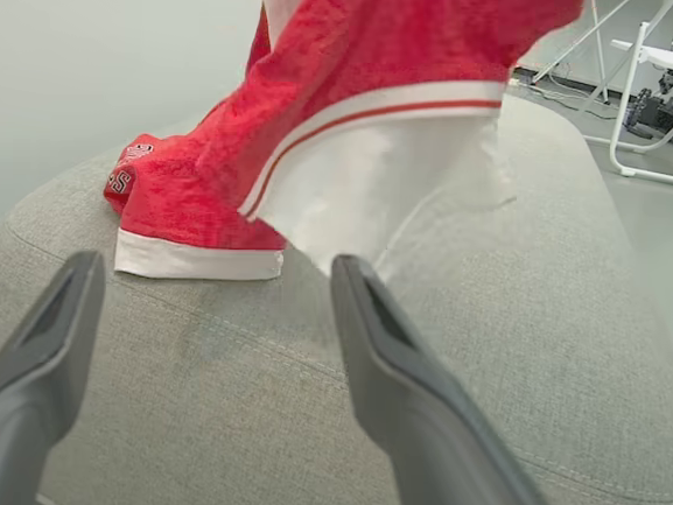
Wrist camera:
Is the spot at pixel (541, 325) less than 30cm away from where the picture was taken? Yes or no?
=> No.
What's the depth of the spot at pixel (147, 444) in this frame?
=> Around 36.8cm.
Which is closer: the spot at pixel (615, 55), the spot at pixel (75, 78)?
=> That's the spot at pixel (75, 78).
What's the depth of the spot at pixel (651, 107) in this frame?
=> Estimated at 311.3cm.
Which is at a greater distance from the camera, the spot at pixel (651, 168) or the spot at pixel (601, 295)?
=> The spot at pixel (651, 168) lies farther out.
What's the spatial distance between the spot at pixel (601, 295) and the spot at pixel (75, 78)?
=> They're about 70.7cm apart.
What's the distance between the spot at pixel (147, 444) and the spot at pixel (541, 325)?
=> Approximately 27.7cm.
